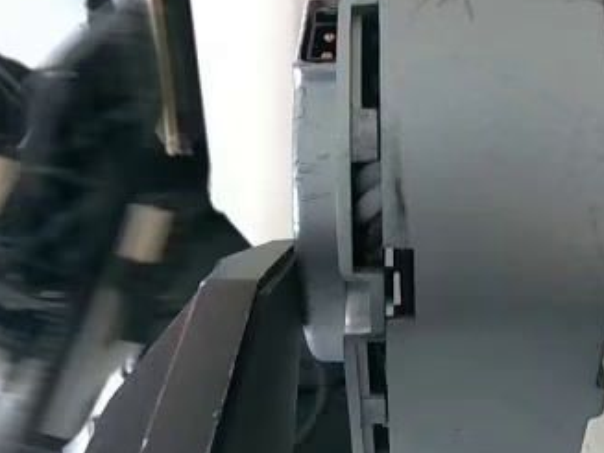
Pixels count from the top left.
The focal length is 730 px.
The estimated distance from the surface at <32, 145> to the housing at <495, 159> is 13.2 centimeters.
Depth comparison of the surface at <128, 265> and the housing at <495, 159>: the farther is the surface at <128, 265>.
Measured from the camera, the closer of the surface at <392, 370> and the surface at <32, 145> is the surface at <392, 370>.
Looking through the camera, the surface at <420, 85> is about 7.8 centimeters away.
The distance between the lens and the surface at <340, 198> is 8.4 centimeters.
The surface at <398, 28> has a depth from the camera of 8.1 centimeters.
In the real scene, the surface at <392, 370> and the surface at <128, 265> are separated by 11.4 centimeters, point to point.
